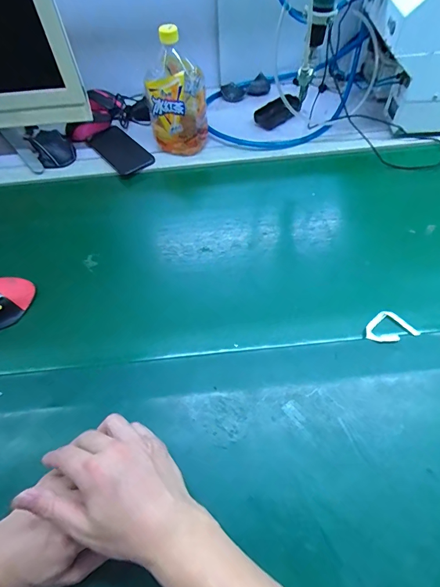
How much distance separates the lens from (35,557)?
0.320 m

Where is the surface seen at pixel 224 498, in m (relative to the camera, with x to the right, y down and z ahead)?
(0.005, 0.220, 0.390)

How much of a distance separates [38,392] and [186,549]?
329 millimetres

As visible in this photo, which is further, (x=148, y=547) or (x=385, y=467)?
(x=385, y=467)

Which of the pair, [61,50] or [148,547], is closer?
[148,547]

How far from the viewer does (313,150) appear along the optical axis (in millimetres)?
711

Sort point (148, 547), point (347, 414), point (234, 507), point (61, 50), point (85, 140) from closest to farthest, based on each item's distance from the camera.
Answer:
point (148, 547)
point (234, 507)
point (347, 414)
point (61, 50)
point (85, 140)

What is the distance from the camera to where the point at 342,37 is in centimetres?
73.8

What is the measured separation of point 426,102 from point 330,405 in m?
0.581

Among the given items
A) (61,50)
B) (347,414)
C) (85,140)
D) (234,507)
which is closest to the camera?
(234,507)

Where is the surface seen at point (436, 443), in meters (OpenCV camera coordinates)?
(0.242, 0.168, 0.407)

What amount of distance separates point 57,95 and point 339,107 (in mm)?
548

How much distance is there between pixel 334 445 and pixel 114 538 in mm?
244

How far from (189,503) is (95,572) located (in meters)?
0.130

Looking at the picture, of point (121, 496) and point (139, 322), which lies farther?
point (139, 322)

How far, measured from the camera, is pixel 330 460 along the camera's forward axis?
40.2cm

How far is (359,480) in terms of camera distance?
0.390 meters

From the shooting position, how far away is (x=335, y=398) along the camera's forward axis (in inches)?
17.10

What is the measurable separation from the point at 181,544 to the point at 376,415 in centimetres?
25.8

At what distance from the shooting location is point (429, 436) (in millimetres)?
411

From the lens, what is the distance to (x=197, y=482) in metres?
0.402

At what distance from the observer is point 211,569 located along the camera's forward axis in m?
0.284

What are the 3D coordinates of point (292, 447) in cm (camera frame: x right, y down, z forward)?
(8.2, 17.3, 41.1)
